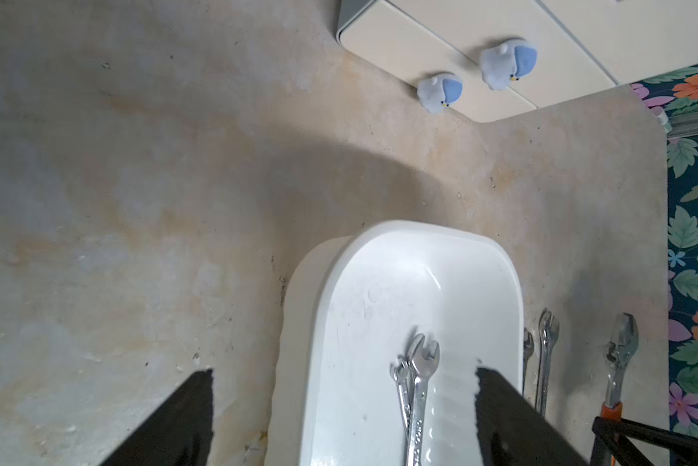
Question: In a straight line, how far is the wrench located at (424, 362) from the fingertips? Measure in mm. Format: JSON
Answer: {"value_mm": 174}

